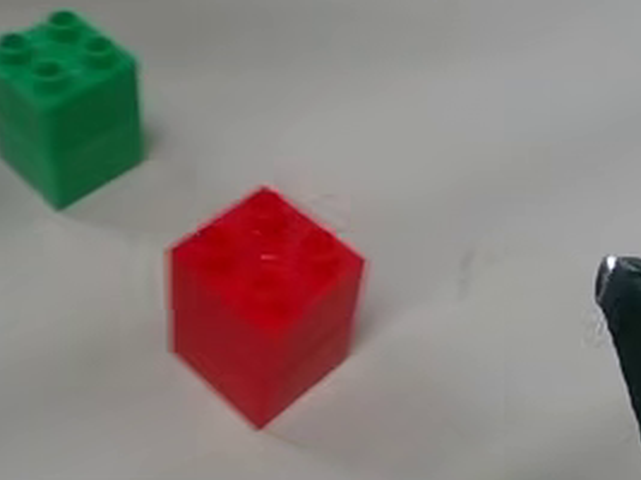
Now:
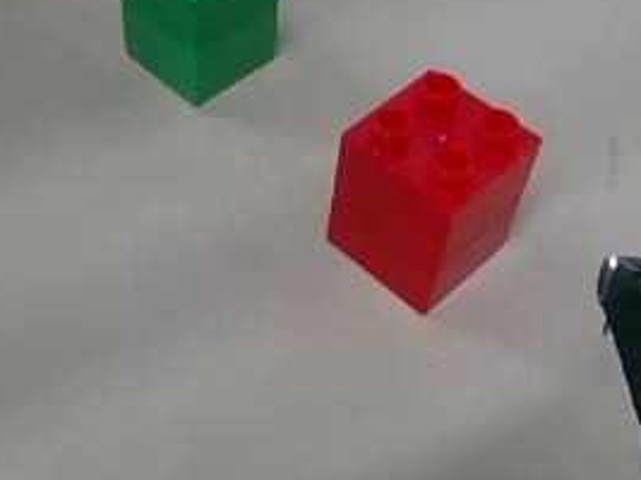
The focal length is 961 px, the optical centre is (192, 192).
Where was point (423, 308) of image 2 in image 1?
[260, 424]
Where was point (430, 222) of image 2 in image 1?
[253, 342]
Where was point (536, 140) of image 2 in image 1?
[358, 260]
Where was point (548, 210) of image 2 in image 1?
[396, 322]
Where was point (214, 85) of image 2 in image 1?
[77, 189]
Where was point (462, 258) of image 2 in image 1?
[294, 375]
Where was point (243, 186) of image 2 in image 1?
[95, 293]
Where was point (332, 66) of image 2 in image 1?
[199, 170]
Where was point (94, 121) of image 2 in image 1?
out of view
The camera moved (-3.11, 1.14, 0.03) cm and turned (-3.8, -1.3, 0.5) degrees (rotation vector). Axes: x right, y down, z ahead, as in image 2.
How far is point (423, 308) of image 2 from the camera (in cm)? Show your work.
Match in image 1: (260, 424)
Lens distortion: small
Corrected for the turn = (260, 424) rotated by (3.8, 1.3, -0.5) degrees = (283, 357)
Parallax in x = 283 - 423 = -140 px
Pixels from centre = 283 - 192 = 91 px
Depth = (focal length * move right - pixels from centre * move ahead) / parallax = (961 * (-3.11) - 91 * 0.03) / (-140) = (-2988.71 - 2.73) / (-140) = -2991.44 / (-140) = 21.4 cm
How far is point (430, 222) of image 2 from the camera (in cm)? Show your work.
Match in image 1: (253, 342)
Lens distortion: small
Corrected for the turn = (253, 342) rotated by (3.8, 1.3, -0.5) degrees = (275, 277)
Parallax in x = 275 - 430 = -155 px
Pixels from centre = 275 - 192 = 83 px
Depth = (focal length * move right - pixels from centre * move ahead) / parallax = (961 * (-3.11) - 83 * 0.03) / (-155) = (-2988.71 - 2.49) / (-155) = -2991.2 / (-155) = 19.3 cm
